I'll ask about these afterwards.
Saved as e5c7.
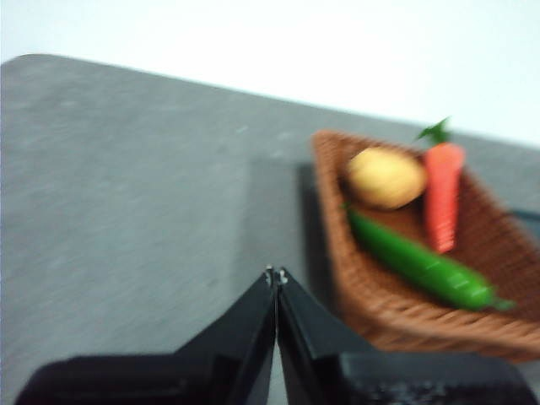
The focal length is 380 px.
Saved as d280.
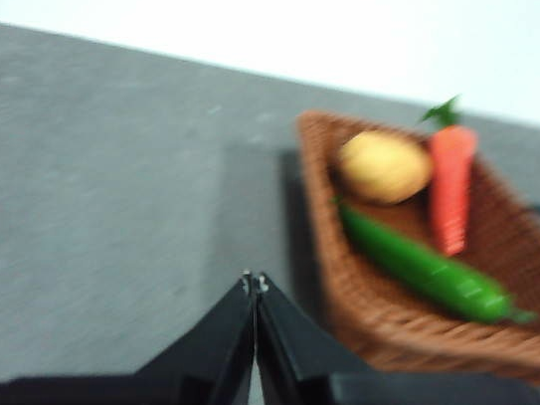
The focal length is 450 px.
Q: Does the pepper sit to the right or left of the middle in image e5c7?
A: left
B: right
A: B: right
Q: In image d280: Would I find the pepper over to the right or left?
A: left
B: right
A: B: right
